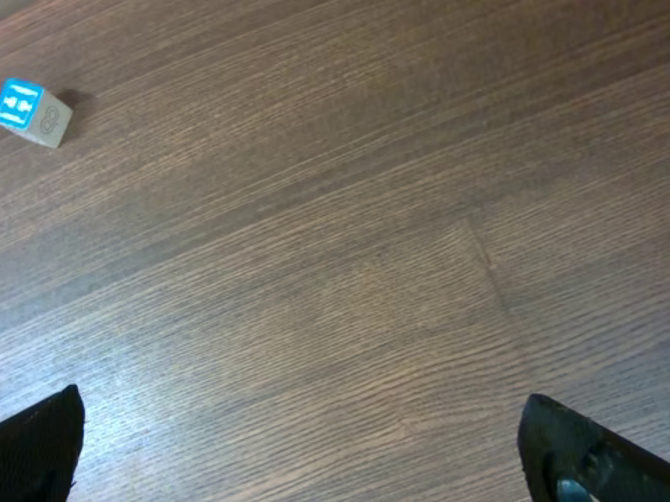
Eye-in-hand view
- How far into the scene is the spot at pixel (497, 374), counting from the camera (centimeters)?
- 25.0 cm
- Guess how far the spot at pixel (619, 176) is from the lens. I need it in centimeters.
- 26.6 cm
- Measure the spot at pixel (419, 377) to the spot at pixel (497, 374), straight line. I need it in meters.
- 0.041 m
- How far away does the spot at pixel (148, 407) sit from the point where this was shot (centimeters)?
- 26.0 cm
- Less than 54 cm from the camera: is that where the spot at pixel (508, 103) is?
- yes
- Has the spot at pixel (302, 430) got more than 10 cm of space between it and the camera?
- yes
